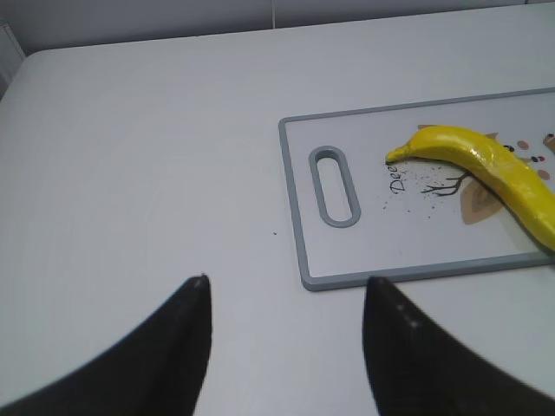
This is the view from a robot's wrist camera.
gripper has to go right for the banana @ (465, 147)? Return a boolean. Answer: True
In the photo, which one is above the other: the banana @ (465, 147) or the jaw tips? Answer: The banana @ (465, 147)
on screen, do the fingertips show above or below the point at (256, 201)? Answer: Below
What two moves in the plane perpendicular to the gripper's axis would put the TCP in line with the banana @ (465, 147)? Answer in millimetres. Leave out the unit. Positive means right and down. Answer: [179, 31]
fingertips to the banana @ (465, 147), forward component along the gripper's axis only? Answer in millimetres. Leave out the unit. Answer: 313
